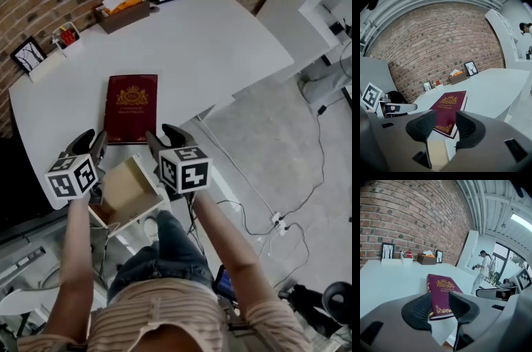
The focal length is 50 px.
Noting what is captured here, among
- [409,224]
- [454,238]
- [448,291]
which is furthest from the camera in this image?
[454,238]

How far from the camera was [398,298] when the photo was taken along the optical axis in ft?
0.380

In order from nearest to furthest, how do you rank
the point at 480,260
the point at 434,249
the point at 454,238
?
1. the point at 434,249
2. the point at 454,238
3. the point at 480,260

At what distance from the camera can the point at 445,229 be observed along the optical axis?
2.218 ft

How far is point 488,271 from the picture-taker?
117.9cm

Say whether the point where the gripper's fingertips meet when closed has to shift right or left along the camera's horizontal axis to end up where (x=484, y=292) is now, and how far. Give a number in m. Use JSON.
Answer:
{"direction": "right", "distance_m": 0.130}

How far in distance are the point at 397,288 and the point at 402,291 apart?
2.8 cm

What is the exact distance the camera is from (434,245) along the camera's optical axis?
25.68 inches

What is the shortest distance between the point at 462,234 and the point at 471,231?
0.396m

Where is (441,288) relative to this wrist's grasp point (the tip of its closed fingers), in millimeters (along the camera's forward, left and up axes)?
(91, 15, -41)

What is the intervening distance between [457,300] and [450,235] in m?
0.957

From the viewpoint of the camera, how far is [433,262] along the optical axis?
60.4cm

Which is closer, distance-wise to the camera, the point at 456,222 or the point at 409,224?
the point at 409,224

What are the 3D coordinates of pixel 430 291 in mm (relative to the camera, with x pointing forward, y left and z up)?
(170, 54, -92)

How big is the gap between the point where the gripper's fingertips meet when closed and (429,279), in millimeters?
149

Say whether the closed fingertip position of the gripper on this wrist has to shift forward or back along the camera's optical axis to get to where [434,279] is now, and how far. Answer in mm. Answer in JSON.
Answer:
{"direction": "forward", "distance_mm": 135}

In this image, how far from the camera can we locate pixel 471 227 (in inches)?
60.11

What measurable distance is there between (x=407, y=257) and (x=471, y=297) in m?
0.444

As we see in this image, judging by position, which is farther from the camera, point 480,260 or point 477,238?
point 480,260

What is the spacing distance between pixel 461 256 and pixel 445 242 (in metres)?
0.803

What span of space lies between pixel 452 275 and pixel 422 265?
320 millimetres

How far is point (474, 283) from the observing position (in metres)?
1.349

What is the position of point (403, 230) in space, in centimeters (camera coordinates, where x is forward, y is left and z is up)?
(29.7, 34.9, 30.4)

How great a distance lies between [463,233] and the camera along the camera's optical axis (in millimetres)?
1169

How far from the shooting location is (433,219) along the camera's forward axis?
45.4cm

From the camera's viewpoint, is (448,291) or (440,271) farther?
(440,271)

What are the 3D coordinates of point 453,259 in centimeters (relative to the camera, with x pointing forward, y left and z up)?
(128.7, -18.4, 17.5)
